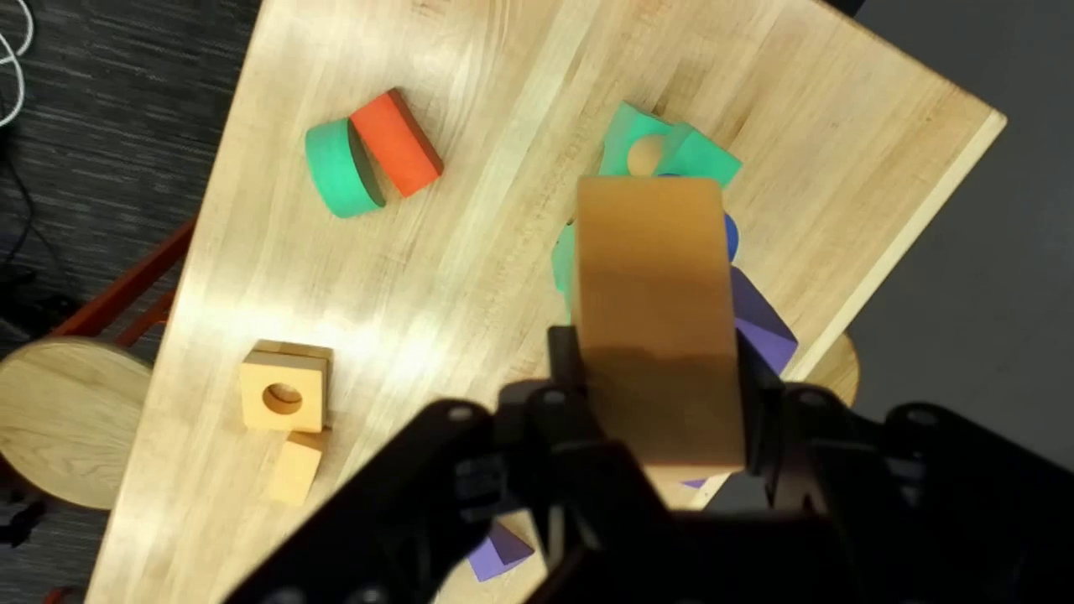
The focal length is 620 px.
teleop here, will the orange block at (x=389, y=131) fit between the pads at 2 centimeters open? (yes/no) No.
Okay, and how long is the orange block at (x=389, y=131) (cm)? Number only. 7.5
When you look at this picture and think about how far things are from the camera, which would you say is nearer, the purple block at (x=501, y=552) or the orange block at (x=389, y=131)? orange block
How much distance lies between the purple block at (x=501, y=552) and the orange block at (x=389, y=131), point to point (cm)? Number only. 47.8
